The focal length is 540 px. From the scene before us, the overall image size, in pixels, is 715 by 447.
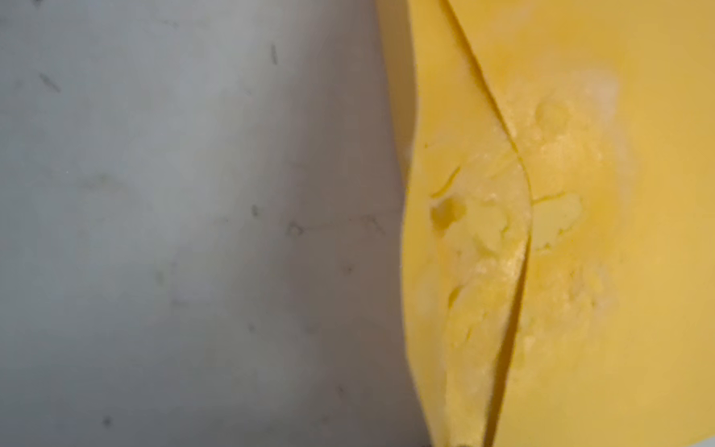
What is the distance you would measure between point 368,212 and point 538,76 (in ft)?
0.13

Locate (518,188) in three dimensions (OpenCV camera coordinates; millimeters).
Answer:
(30, -6, 95)

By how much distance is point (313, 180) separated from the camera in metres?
0.10

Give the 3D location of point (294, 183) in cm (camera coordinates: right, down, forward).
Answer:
(-1.0, -0.7, 9.4)

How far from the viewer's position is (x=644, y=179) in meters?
0.10

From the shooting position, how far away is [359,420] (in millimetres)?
100

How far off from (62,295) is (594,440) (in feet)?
0.32

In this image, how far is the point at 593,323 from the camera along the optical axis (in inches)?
3.99

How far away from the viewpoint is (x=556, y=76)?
95mm

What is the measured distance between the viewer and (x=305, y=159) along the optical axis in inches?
3.71

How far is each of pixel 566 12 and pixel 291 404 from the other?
0.08 meters

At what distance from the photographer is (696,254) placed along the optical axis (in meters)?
0.10

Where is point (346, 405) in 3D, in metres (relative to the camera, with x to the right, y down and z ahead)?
(-0.001, 0.029, 0.100)

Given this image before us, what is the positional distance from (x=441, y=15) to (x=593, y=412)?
7.7cm

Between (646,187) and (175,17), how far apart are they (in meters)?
0.09

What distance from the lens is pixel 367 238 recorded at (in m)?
0.10

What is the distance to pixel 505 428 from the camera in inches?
3.98

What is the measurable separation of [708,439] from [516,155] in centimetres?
7.5
